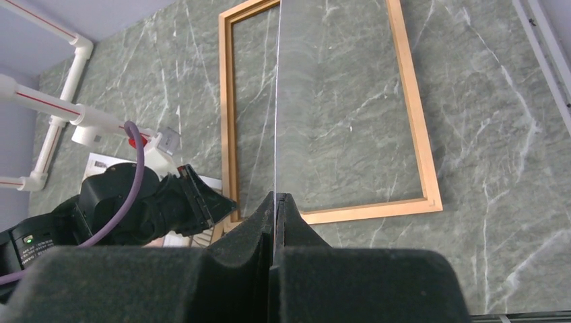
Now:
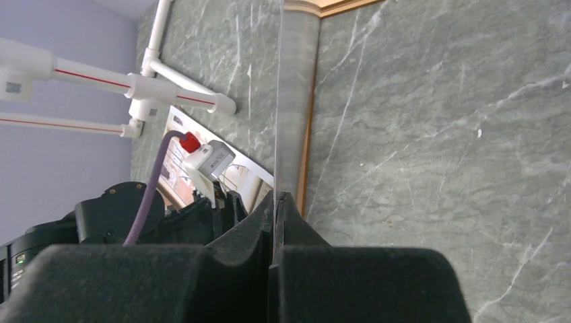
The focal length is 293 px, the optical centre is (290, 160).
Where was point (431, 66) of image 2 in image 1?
[316, 93]
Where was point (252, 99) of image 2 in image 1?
[182, 132]
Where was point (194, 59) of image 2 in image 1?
[117, 107]
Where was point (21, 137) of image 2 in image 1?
out of view
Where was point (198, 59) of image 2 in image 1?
[122, 106]
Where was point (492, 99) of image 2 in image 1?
[354, 108]
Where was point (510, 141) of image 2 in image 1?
[367, 130]
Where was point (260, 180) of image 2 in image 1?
hidden
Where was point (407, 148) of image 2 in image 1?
[311, 146]
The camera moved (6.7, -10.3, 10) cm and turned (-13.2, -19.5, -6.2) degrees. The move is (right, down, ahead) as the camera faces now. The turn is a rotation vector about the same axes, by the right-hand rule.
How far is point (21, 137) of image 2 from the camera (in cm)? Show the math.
Match in image 1: out of view, so can't triangulate
Depth by eye ≈ 67.1 cm
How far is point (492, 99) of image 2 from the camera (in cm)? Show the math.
Match in image 1: (354, 108)
Lens distortion: small
Without the rotation = (354, 108) rotated by (13.2, 19.5, 6.2) degrees = (494, 34)
Parallax in y = 34 − 99 = -65 px
Pixels from centre = 34 − 160 = -126 px
Depth = (focal length × move down − pixels from centre × move ahead) / parallax = (293 × (-10.3) − (-126) × 10) / (-65) = (-3017.9 − (-1260)) / (-65) = -1757.9 / (-65) = 27.0 cm
